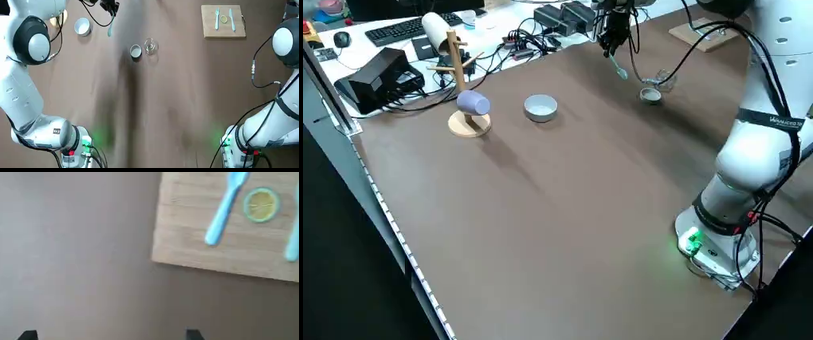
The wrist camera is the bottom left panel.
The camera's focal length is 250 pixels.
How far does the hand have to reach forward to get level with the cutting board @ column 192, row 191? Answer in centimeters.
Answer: 30.6
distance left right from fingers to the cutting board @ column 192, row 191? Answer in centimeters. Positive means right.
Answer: 12.2
